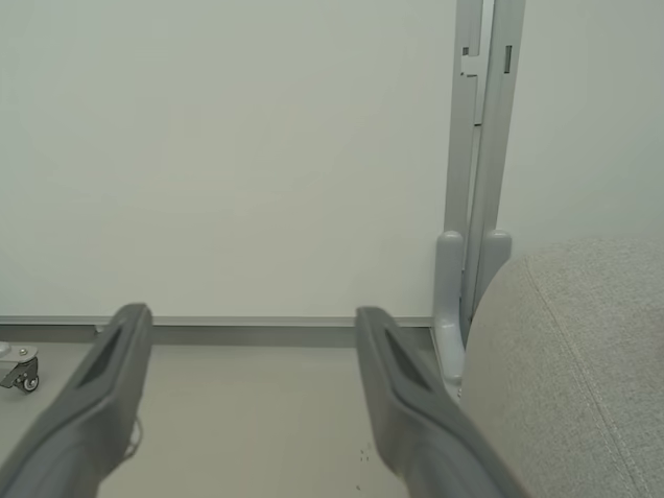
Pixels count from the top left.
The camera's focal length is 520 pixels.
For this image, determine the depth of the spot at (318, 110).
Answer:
30.5 in
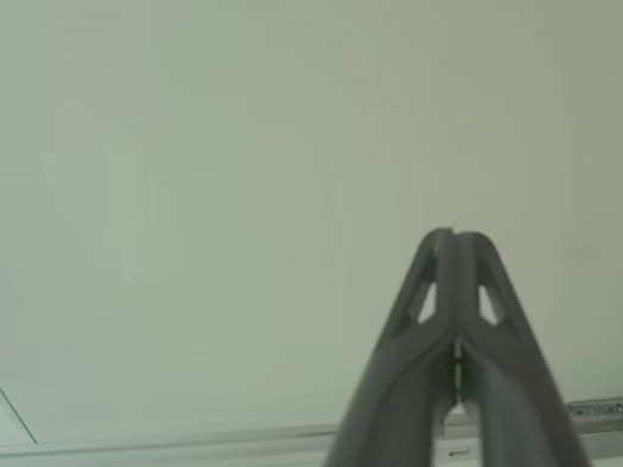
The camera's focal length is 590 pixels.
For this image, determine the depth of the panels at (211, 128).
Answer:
32.1 in
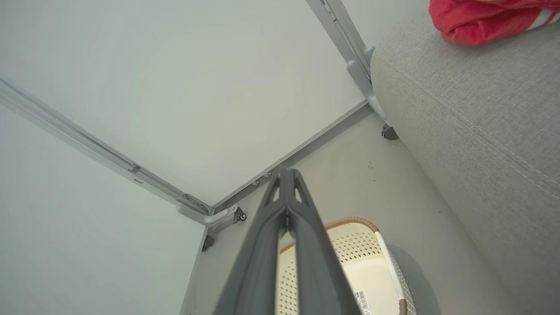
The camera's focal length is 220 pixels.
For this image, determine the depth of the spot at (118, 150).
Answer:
36.9 in
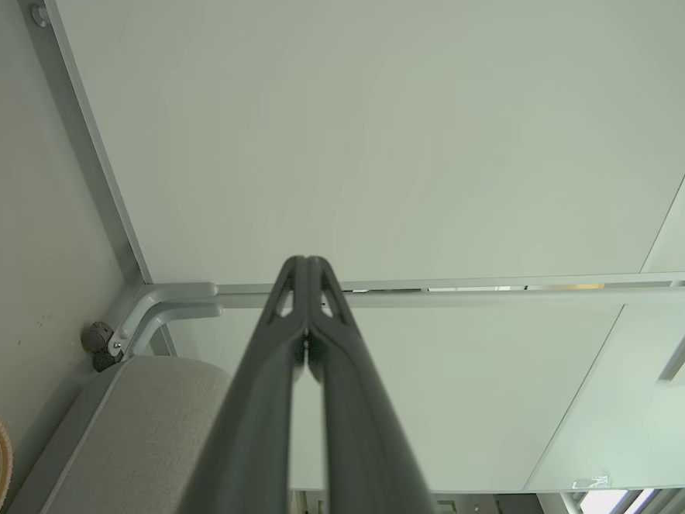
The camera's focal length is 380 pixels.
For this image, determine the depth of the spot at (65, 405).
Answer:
26.0 in
